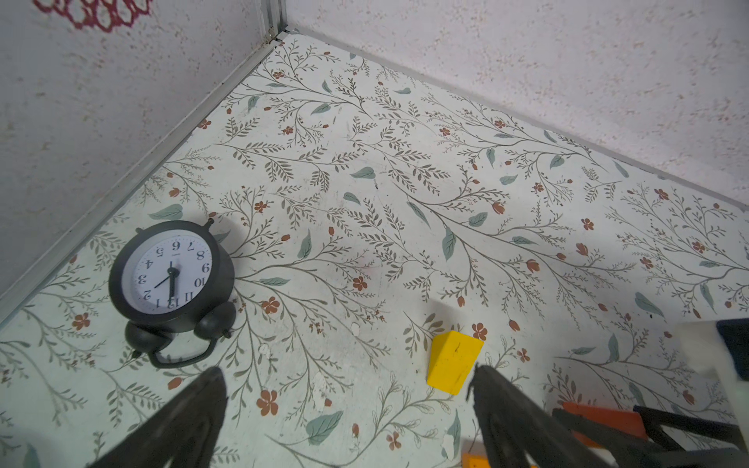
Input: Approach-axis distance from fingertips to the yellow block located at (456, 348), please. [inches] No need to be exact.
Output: 4 in
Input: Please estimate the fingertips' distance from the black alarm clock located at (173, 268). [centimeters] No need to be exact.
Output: 21 cm
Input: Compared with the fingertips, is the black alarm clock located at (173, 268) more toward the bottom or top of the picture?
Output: top
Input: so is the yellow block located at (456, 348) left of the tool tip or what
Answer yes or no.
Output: no
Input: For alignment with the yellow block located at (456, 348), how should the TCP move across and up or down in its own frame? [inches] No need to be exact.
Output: right by 4 in; down by 4 in
